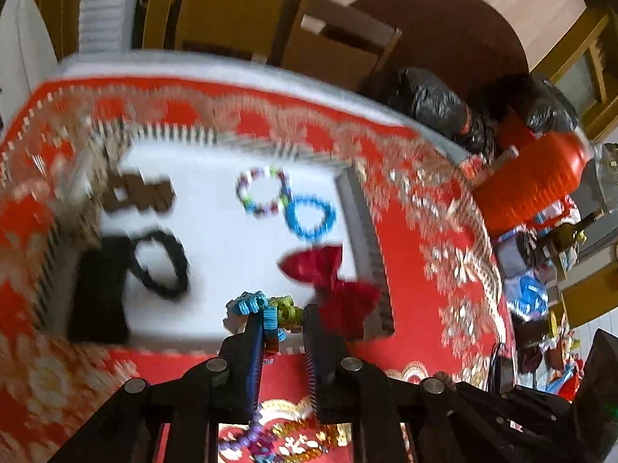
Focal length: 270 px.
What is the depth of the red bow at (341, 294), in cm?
28.2
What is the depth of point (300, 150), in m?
0.314
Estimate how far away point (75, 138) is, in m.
0.243
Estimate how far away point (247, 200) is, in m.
0.292
